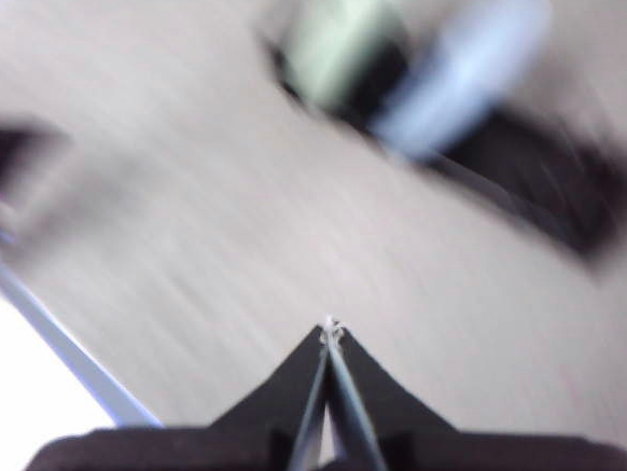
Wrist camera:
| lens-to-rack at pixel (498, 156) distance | 520 mm |
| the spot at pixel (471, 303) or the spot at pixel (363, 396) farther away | the spot at pixel (471, 303) |
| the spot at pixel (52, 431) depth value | 459 mm |
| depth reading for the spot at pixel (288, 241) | 517 mm |
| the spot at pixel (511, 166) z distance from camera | 512 mm |
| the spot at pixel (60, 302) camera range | 519 mm |
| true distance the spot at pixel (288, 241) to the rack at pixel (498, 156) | 245 mm |
